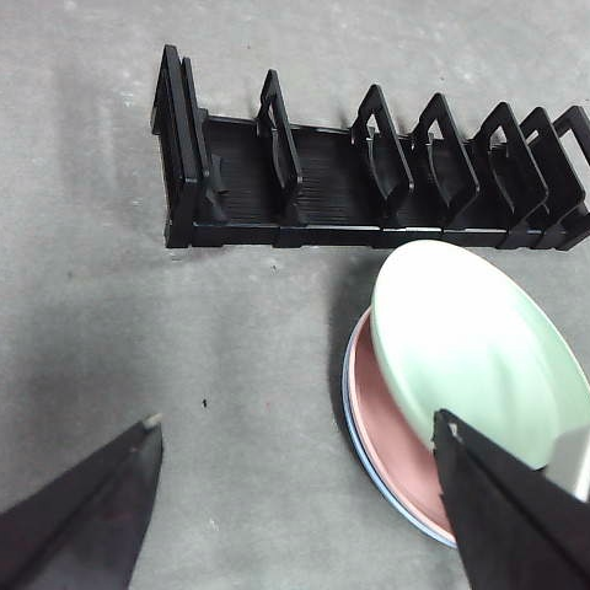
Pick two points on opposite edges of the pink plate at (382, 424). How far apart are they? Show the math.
Real size ≈ 12.6 cm
Opposite edges: (352, 348), (432, 529)
Apparent size = sqrt((432 - 352)^2 + (529 - 348)^2) = 198 px
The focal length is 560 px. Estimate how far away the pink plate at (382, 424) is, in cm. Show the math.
Depth = focal length * real size / apparent size = 560 * 12.6 / 198 = 35.6 cm
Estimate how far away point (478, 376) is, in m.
0.399
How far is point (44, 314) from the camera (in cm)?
35.4
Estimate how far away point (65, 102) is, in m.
0.432
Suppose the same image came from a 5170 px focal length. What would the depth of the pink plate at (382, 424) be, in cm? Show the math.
Depth = focal length * real size / apparent size = 5170 * 12.6 / 198 = 329.0 cm
